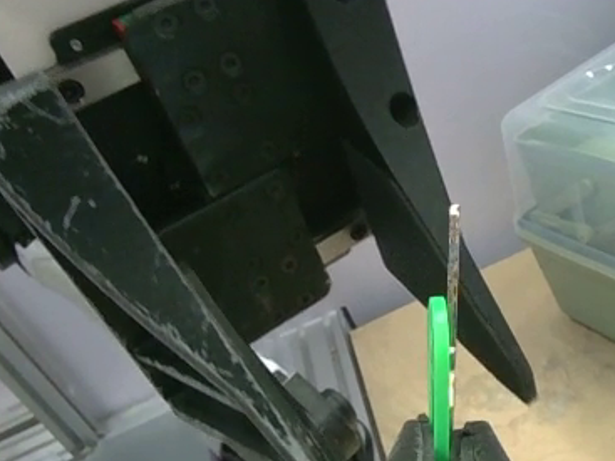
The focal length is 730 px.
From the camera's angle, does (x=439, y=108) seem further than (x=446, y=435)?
Yes

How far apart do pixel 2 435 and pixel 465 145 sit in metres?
0.619

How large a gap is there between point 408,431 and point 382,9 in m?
0.107

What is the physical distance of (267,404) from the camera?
0.170m

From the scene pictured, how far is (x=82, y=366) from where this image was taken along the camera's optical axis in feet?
2.685

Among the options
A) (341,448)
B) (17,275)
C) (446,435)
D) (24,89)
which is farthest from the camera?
(17,275)

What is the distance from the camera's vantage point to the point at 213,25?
18.9 cm

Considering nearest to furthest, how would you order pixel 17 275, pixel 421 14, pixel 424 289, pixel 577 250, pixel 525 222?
pixel 424 289 → pixel 577 250 → pixel 525 222 → pixel 421 14 → pixel 17 275

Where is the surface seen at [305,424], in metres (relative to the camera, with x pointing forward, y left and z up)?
(0.171, 0.000, -0.045)

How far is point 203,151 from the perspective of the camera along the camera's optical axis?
19.9 cm

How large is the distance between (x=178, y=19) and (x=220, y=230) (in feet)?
0.186

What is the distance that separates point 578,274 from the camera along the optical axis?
56.8cm

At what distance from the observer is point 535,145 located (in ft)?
1.786

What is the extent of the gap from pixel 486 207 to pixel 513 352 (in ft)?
2.038

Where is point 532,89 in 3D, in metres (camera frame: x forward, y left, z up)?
(0.728, -0.230, 0.146)

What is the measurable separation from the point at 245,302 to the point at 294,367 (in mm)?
566

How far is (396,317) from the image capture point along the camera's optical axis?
2.557 ft

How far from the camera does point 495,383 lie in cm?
62.9

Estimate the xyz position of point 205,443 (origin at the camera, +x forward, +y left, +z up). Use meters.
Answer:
(0.737, 0.097, -0.210)

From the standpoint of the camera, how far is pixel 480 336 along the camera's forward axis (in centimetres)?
18.1

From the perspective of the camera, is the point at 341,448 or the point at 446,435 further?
the point at 341,448

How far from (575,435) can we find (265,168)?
1.426 feet

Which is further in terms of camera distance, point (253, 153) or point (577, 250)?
point (577, 250)
